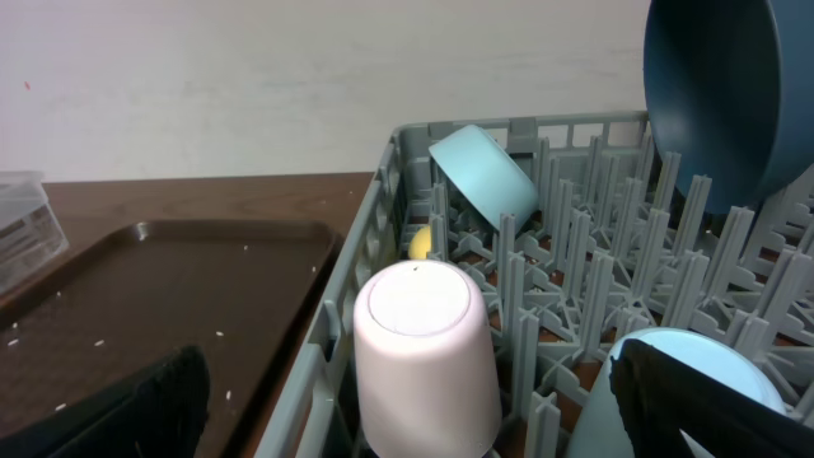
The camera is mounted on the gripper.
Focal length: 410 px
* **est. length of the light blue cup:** 4.0 inches
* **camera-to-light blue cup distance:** 13.6 inches
